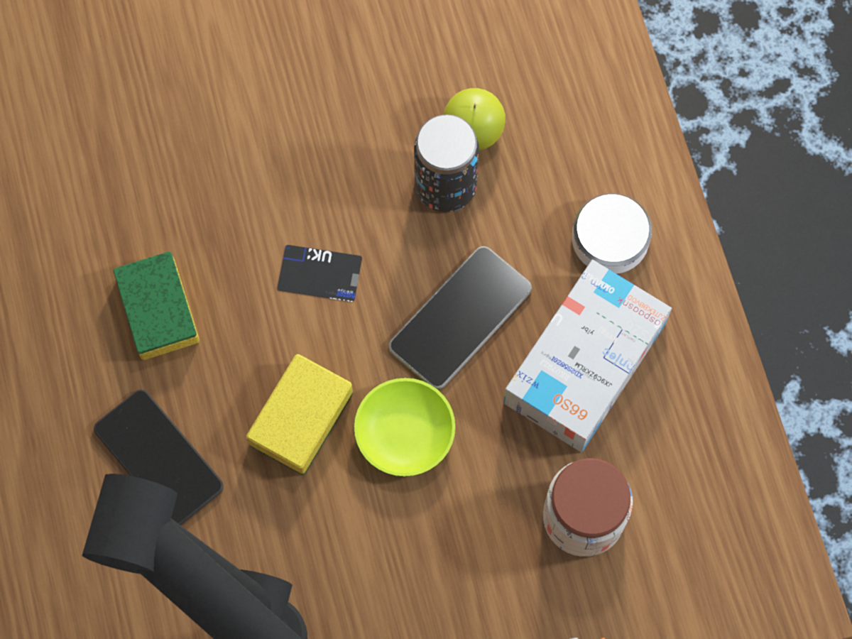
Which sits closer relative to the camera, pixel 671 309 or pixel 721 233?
pixel 671 309

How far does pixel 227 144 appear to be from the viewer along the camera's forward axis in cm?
205.8

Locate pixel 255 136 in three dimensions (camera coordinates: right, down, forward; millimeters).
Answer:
(-192, -205, 2061)

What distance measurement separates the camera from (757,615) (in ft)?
6.218

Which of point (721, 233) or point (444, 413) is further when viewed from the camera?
point (721, 233)

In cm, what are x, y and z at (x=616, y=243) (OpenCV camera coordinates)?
(20.6, -8.2, 198.4)

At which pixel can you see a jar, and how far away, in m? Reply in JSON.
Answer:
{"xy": [587, 507], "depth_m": 1.828}

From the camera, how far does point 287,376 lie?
1.938m

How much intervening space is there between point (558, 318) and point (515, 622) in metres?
0.319

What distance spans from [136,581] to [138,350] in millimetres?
244

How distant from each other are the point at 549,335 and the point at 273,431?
1.003 ft

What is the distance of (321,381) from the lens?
193.7cm

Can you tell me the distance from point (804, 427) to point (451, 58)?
0.959m

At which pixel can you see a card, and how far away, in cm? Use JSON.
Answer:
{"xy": [319, 272], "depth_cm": 201.1}

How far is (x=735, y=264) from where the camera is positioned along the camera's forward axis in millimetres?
2819

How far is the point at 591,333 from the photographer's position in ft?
6.330

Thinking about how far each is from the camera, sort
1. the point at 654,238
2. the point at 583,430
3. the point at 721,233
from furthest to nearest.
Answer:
1. the point at 721,233
2. the point at 654,238
3. the point at 583,430

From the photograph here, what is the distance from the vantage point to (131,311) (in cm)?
196.7

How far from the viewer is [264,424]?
6.308 feet
